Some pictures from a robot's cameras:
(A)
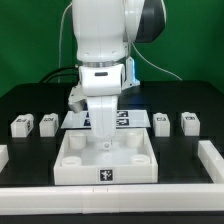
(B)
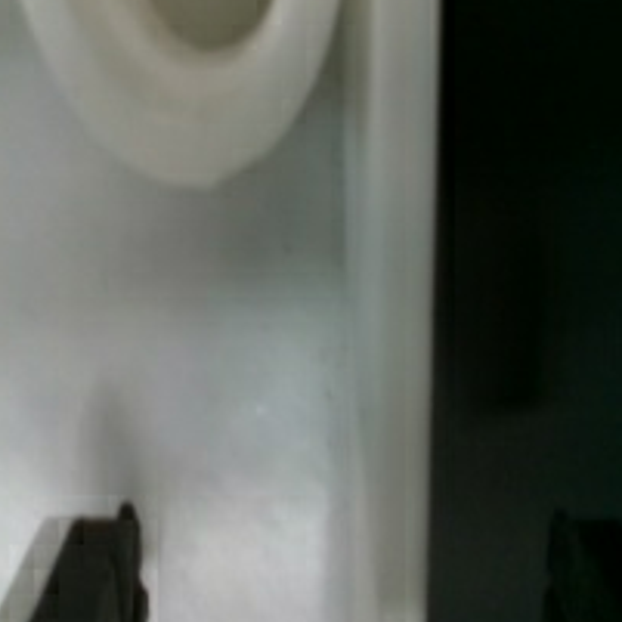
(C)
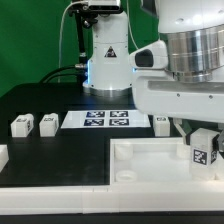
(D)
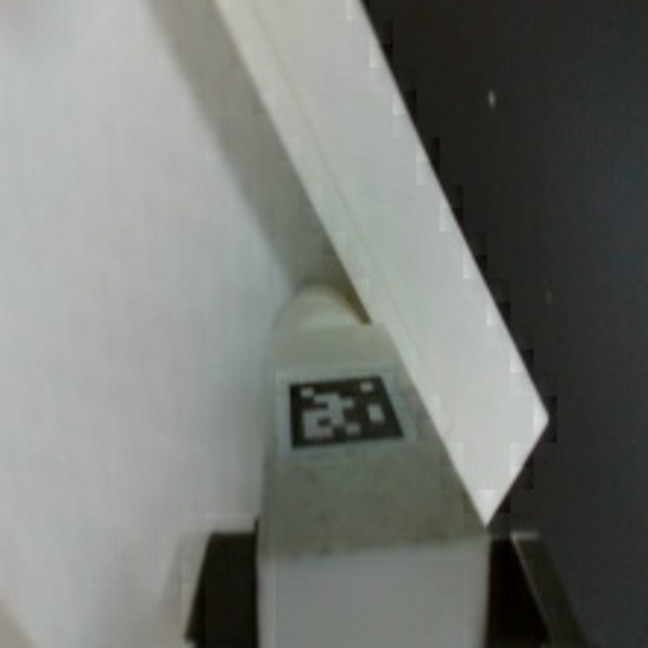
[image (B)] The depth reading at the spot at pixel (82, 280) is 0.092 m.
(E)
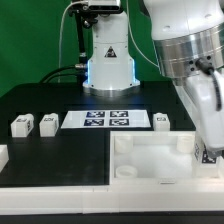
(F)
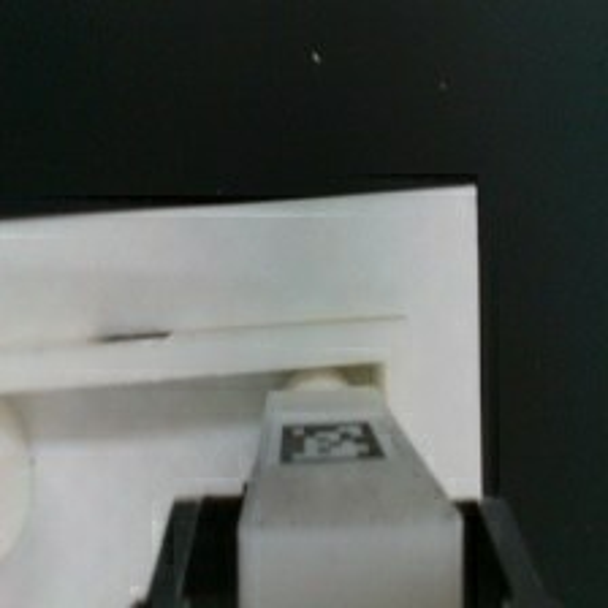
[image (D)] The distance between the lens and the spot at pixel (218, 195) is 0.144 m.
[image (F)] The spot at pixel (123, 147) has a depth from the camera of 0.153 m.
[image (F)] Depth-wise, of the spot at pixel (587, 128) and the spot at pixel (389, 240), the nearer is the spot at pixel (389, 240).
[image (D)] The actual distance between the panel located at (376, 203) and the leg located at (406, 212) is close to 0.008 m.
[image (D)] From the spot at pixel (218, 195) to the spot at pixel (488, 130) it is 0.088 m.
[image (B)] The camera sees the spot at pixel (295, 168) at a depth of 0.090 m.
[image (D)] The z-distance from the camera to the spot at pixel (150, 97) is 0.139 m.
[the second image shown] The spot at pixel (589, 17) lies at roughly 0.091 m from the camera.
